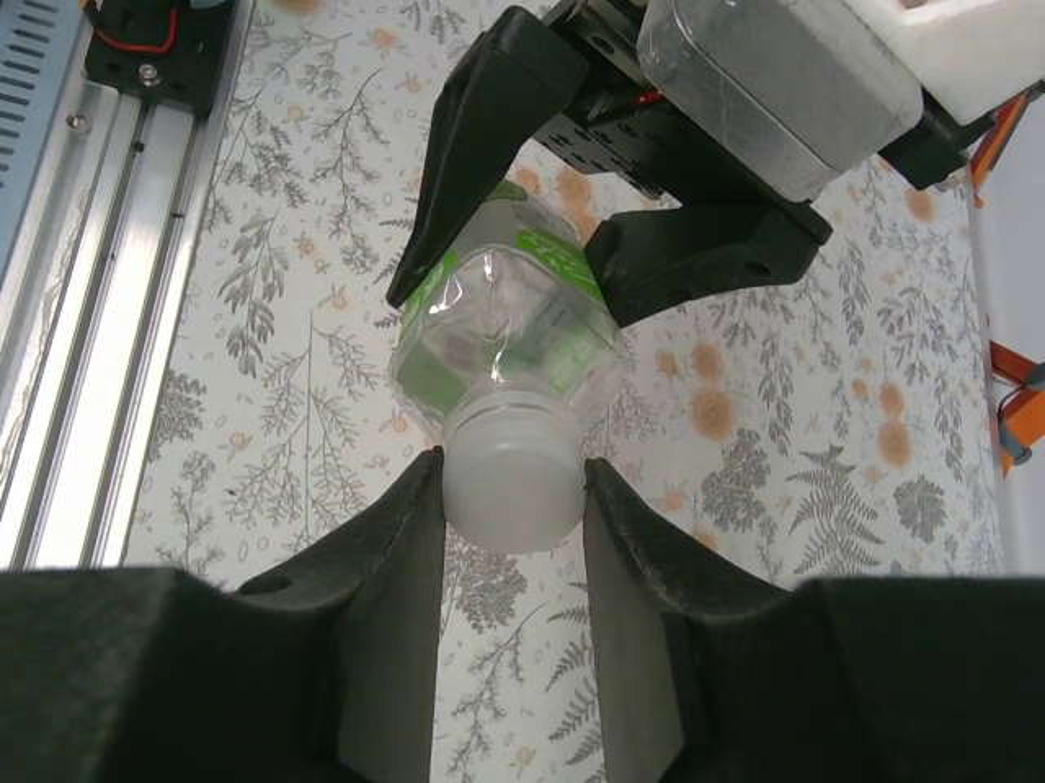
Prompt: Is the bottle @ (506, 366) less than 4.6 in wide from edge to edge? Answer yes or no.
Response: yes

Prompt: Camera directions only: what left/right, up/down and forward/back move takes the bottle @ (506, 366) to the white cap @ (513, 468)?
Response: 0.1 in right, 0.9 in down, 1.1 in back

